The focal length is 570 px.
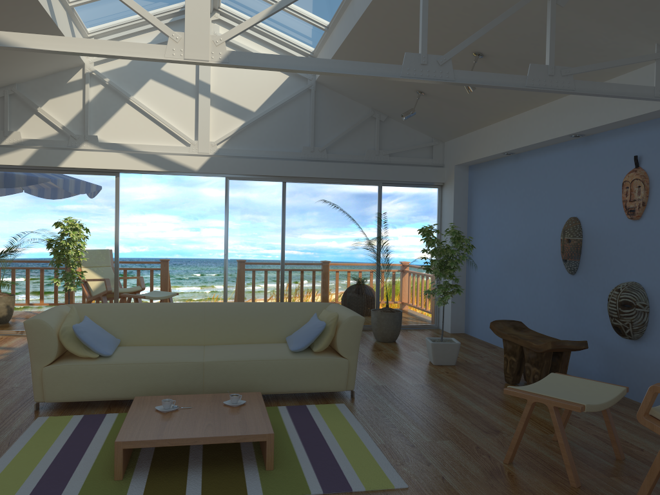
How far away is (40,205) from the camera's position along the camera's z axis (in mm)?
6831

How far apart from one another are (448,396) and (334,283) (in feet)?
10.5

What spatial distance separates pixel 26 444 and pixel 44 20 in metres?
3.98

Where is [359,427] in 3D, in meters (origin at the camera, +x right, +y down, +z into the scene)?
(0.19, 1.17, 3.72)

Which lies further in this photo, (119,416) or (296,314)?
(296,314)

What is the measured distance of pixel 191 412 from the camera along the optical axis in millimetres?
3346

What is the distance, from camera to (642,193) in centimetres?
443

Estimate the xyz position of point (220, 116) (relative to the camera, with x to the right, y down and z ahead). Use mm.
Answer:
(-1386, -1655, 7211)

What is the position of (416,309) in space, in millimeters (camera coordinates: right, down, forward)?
(1181, 854, 7846)

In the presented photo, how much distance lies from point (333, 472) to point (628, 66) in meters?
3.61

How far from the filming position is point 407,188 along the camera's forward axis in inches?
306

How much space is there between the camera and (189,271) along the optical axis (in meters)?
13.6

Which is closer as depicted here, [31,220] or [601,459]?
[601,459]

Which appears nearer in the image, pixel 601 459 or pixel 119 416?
pixel 601 459

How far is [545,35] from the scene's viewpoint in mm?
4315

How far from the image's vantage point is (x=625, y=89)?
3849 mm

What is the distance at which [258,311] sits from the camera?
16.2 feet

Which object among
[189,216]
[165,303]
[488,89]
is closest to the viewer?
[165,303]

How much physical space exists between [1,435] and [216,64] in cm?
259

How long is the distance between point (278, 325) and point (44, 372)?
5.95 feet

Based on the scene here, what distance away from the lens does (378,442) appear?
3503 mm

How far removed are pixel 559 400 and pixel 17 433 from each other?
10.5 ft

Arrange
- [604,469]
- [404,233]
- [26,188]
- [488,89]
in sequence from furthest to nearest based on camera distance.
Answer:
[404,233]
[26,188]
[488,89]
[604,469]
